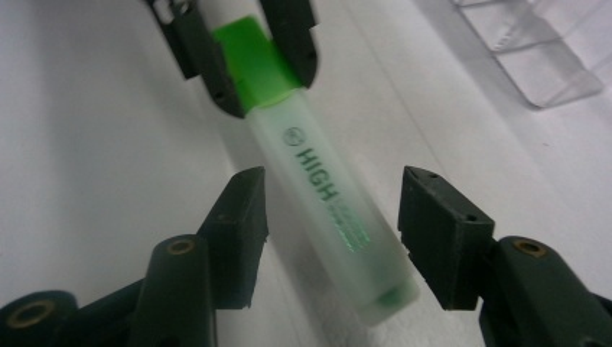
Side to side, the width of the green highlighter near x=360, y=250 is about 2 cm.
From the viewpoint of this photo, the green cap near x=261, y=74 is 12 cm away.
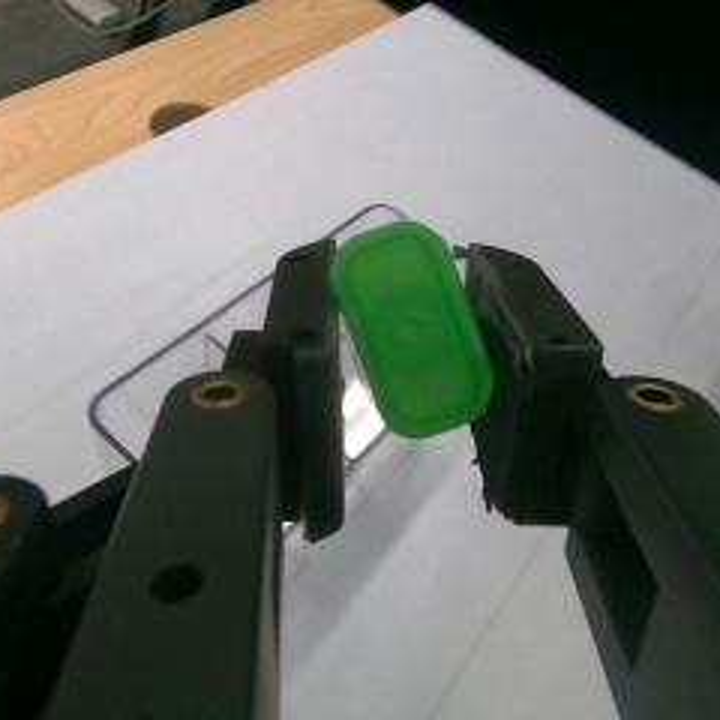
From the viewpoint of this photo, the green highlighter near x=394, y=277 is 10 cm away.
